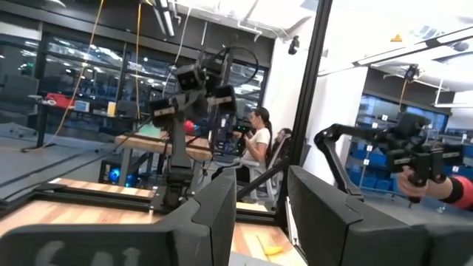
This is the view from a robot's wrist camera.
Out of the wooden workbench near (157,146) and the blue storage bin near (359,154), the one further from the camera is the blue storage bin.
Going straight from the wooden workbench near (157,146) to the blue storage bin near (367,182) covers 179.8 in.
